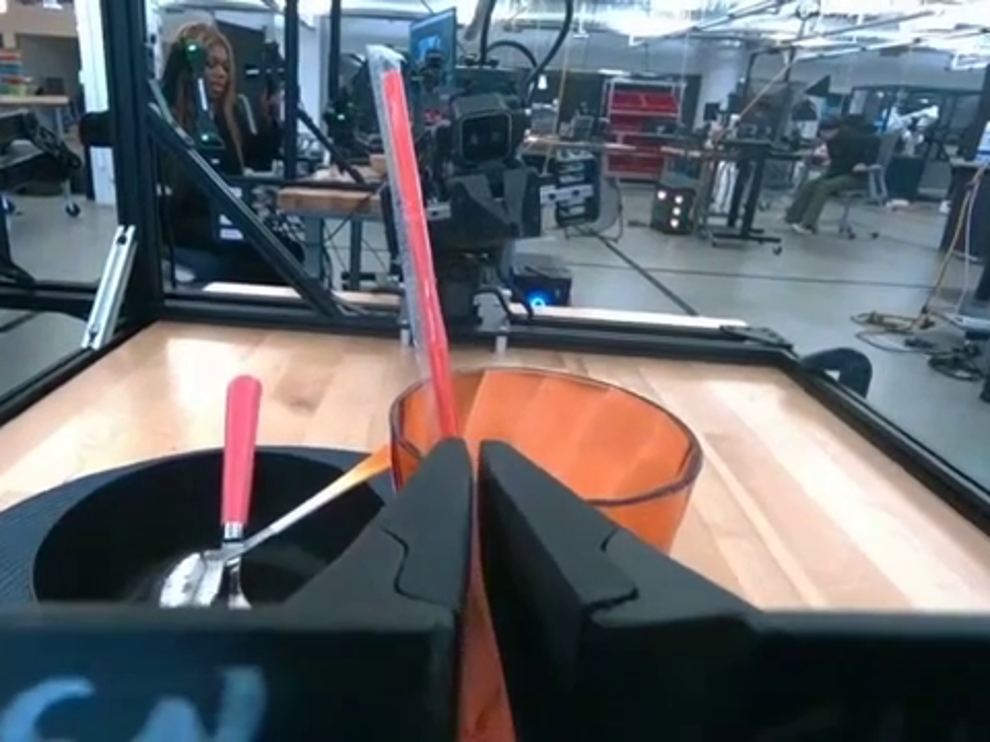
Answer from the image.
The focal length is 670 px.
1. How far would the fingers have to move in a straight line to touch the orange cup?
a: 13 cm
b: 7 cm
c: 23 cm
a
